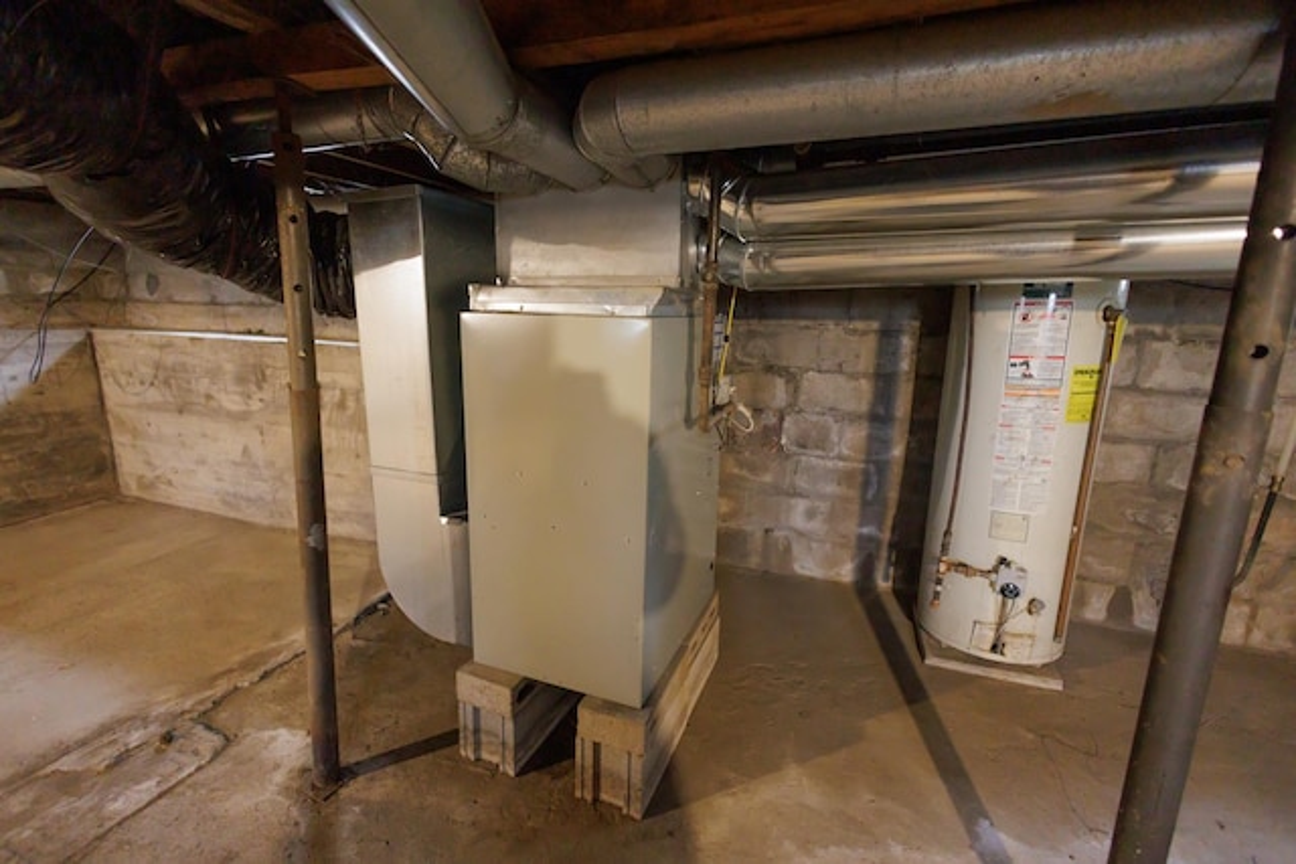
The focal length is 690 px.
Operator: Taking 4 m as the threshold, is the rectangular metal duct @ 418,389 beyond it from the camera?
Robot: No
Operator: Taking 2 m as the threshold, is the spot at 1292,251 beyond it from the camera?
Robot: No
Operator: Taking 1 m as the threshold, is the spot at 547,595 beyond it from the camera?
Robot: Yes
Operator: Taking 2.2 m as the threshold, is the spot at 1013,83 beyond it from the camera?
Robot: No
